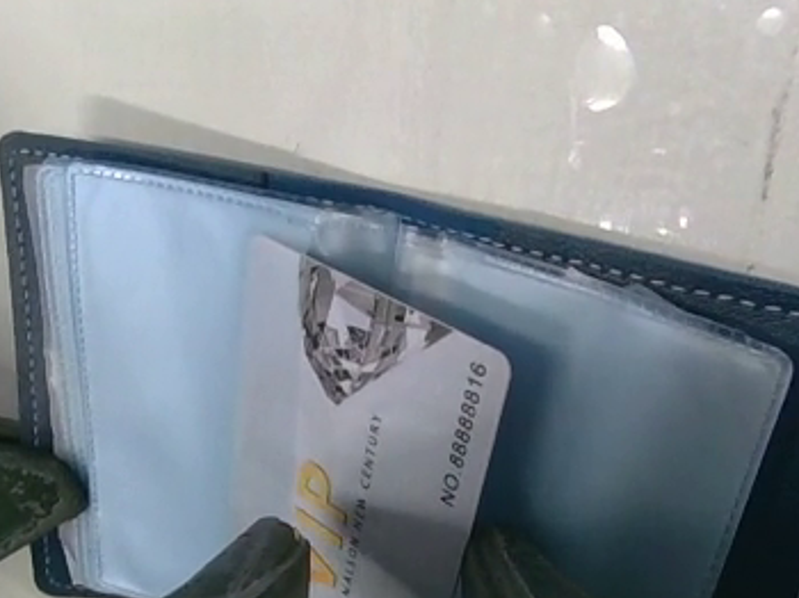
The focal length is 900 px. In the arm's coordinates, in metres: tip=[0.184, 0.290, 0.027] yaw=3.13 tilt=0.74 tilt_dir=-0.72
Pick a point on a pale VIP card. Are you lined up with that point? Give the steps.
Pale VIP card: pixel (368, 402)
Going straight down, the gripper lands at: (385, 541)
Offset right in the picture ≈ -0.002 m
Offset up in the picture ≈ 0.025 m
Picture right, in the arm's axes = (cos(yaw), sin(yaw)) = (cos(3.13), sin(3.13)) = (-1.000, 0.012)
Picture up, in the arm's axes = (-sin(yaw), cos(yaw)) = (-0.012, -1.000)
Move = offset right × picture right + offset up × picture up = -0.002 × (-1.000, 0.012) + 0.025 × (-0.012, -1.000) = (0.002, -0.025) m
Target = tip + move = (0.184, 0.290) + (0.002, -0.025) = (0.186, 0.265) m
Distance to move = √(0.002² + (-0.025)²) = 0.025 m
Lined up (within 0.02 m)? 0.025 ≥ 0.02, so no
